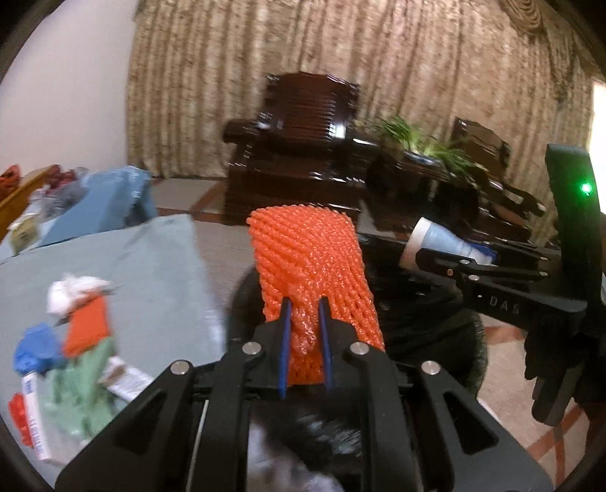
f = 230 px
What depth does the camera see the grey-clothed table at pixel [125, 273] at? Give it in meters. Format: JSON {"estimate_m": 0.29}
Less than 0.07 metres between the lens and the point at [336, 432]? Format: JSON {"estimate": false}
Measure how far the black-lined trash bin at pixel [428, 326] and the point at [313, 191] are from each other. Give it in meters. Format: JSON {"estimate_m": 1.02}
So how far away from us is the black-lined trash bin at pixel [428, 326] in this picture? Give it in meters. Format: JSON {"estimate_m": 0.31}
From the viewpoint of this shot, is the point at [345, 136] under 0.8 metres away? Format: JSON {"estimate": false}
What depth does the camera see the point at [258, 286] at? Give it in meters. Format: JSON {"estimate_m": 0.30}
